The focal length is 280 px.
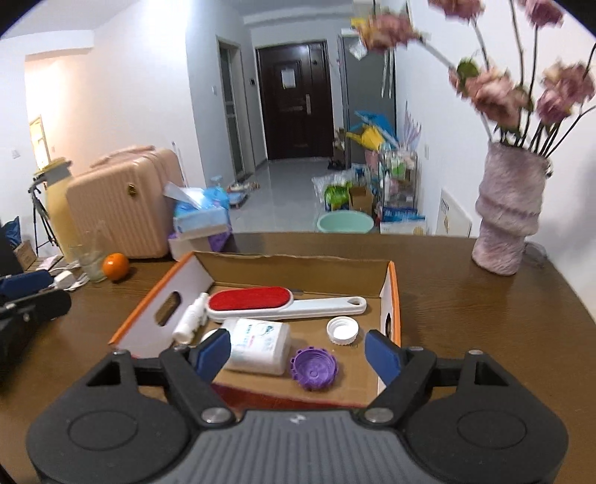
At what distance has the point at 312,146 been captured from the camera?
4.325 m

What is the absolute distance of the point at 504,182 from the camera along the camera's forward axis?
0.343m

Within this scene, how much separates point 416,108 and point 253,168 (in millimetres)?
2832

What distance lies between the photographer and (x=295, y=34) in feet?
10.519

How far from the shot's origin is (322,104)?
12.780 feet

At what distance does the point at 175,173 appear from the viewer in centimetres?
55.3

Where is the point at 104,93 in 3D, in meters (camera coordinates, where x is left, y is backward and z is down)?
(2.222, -2.082, -2.010)

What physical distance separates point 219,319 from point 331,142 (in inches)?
176.02

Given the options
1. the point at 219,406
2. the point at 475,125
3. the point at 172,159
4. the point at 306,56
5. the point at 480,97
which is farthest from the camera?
the point at 306,56

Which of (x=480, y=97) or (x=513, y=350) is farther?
(x=513, y=350)

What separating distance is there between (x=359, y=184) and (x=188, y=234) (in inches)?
87.87

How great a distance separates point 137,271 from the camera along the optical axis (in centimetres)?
54.4

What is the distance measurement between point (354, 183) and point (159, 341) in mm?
2440

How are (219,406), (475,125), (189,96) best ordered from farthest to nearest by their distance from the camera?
1. (189,96)
2. (475,125)
3. (219,406)

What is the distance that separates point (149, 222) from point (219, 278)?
213mm

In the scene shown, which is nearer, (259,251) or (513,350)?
(513,350)

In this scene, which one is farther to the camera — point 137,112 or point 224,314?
point 137,112

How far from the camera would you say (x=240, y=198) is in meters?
2.952

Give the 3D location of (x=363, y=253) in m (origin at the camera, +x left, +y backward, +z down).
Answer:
(-0.123, -0.526, -0.030)

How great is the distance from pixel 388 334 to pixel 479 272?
0.275 m

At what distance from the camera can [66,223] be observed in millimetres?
557

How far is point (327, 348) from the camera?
0.343 m

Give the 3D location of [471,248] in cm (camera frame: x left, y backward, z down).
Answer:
(-37.0, -51.1, -4.4)
